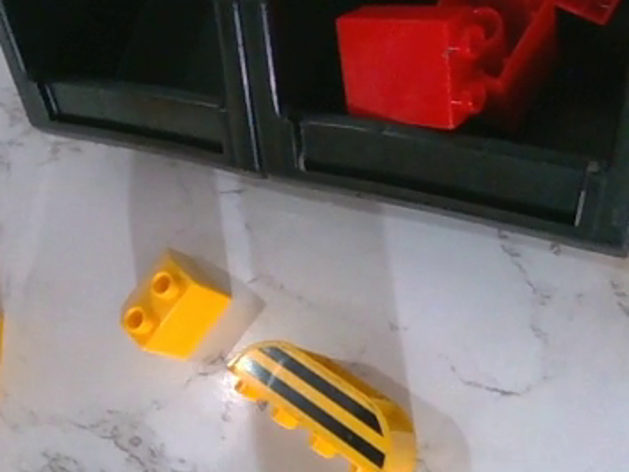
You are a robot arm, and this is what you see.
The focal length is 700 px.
Operator: I need to know which is nearer the camera, the spot at [68, 226] or the spot at [317, 144]. Reply in plain English.
Robot: It looks like the spot at [317, 144] is nearer.
Operator: Tell me how far into the scene the spot at [517, 458] sits, measured from the camera. Reply in plain English.
Robot: Depth: 8.6 inches.
Operator: please estimate depth for the spot at [20, 27]
Reply in plain English.
Robot: The spot at [20, 27] sits about 10.8 inches away.
Operator: What's the camera-distance offset of the spot at [331, 330] beyond the spot at [544, 15]? Reply in plain English.
Robot: 1.7 inches behind.
Operator: Distance between the spot at [20, 27] and the spot at [544, 15] please
Reply in plain English.
Robot: Estimated: 7.7 inches.
Operator: Camera distance of the spot at [292, 50]? Reply in plain English.
Robot: Approximately 8.8 inches.
Operator: How far is the spot at [68, 226] away from the spot at [517, 458]? Reply in plain English.
Robot: Approximately 8.5 inches.
